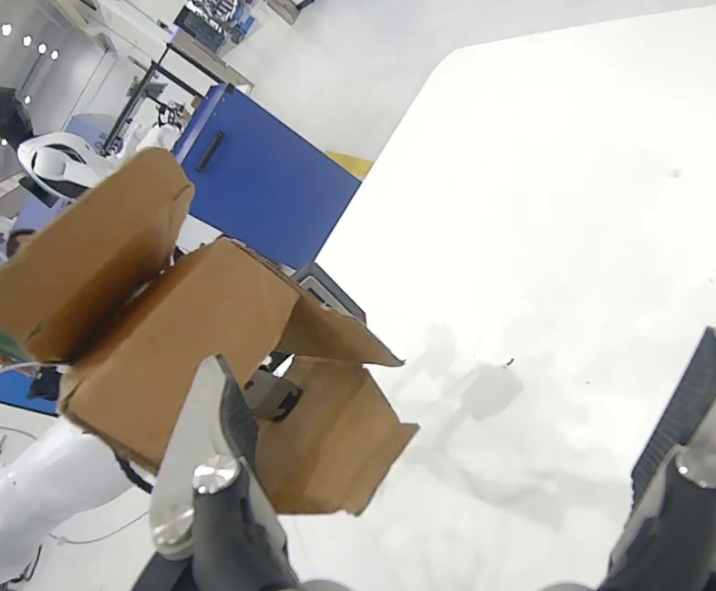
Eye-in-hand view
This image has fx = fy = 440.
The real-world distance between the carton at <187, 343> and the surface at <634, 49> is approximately 51.1 centimetres.
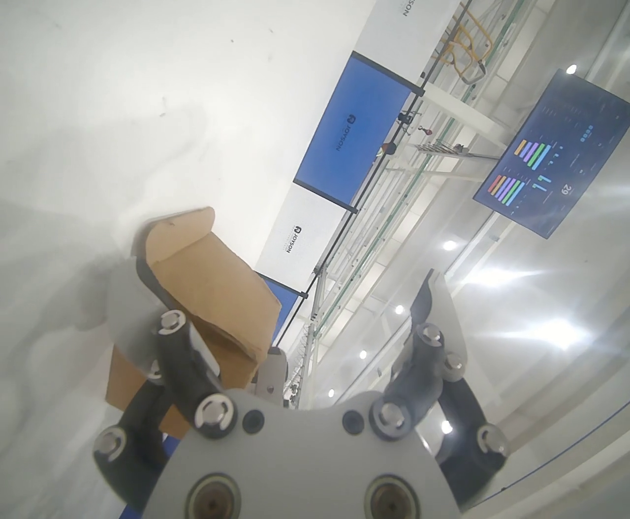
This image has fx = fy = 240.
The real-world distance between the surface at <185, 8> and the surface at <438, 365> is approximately 14.3 centimetres.
